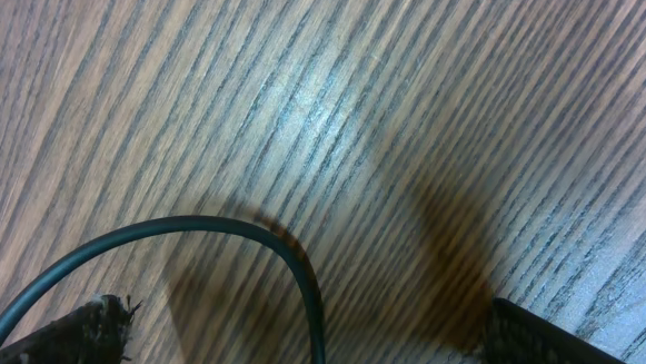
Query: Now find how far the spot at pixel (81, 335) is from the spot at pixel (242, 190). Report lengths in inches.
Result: 2.1 inches
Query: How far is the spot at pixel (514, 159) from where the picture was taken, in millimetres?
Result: 94 millimetres
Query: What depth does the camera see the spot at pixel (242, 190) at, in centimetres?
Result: 10.8 centimetres
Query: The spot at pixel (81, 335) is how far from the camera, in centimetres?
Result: 7.3 centimetres
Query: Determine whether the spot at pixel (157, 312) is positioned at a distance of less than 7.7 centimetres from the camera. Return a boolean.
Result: false
